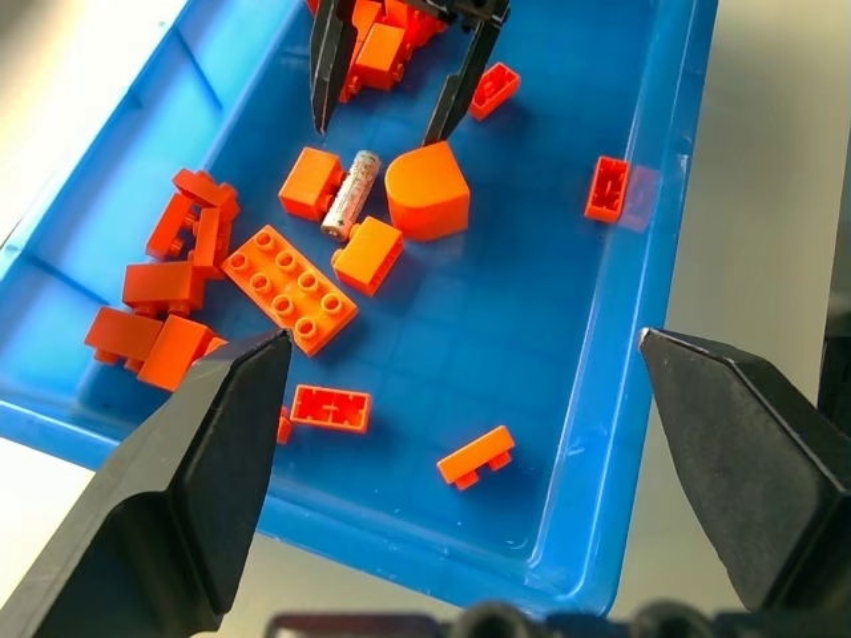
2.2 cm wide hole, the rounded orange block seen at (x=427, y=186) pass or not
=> no
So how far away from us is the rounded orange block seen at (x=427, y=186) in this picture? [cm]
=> Roughly 21.9 cm from the viewpoint.
